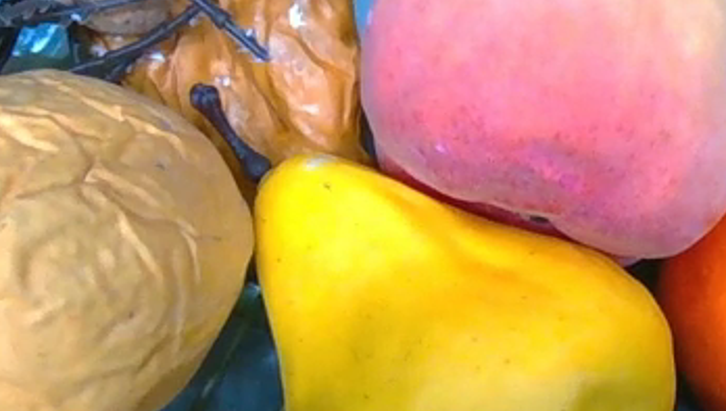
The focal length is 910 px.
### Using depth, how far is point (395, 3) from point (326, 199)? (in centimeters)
around 3.4 cm

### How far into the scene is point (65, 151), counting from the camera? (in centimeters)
around 14.5 cm

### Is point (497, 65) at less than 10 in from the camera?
yes

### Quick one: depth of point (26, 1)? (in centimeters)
around 16.8 cm

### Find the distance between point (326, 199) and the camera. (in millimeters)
around 160 mm

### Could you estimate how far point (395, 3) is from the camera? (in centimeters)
around 15.0 cm

